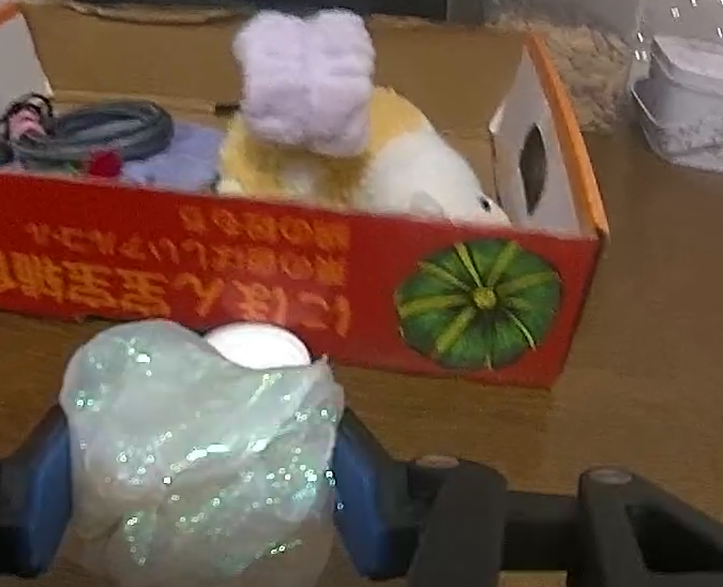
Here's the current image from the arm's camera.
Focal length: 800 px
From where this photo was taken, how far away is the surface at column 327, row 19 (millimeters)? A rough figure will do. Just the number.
351

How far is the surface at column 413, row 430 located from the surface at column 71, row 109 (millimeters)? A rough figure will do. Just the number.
328

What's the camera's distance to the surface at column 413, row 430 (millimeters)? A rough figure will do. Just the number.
281

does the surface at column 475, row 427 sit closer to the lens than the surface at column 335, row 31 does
Yes

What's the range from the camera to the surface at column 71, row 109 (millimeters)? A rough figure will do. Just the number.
477

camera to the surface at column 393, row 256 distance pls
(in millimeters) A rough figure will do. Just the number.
271

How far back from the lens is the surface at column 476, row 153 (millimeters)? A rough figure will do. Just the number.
463

